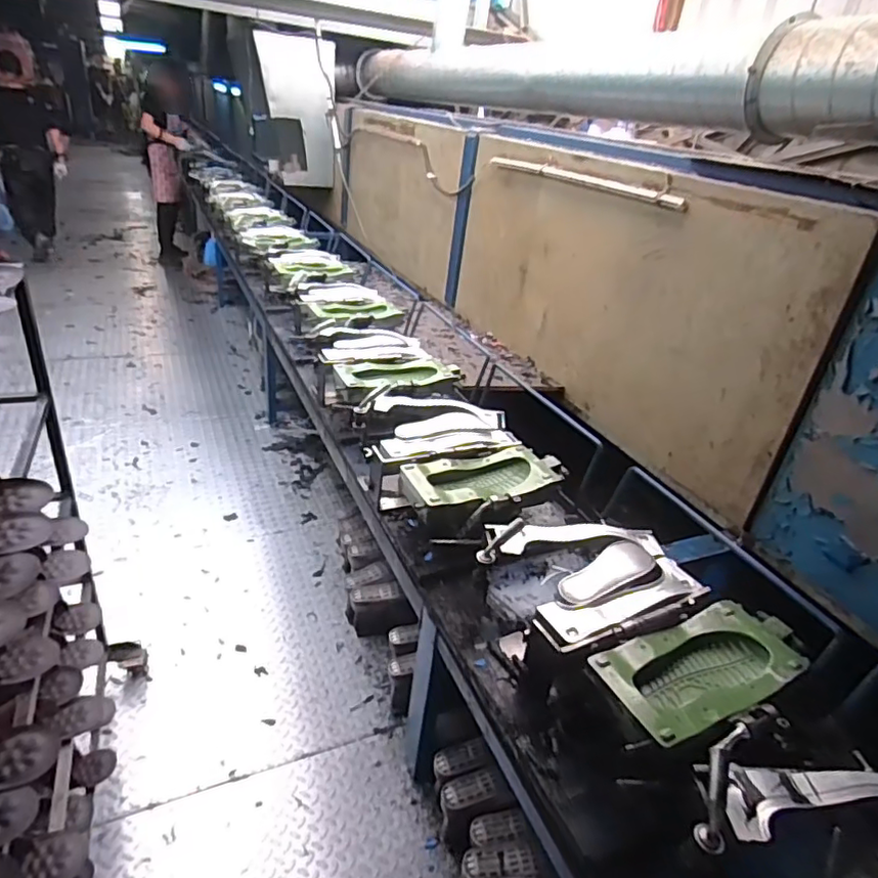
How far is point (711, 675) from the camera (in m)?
0.984
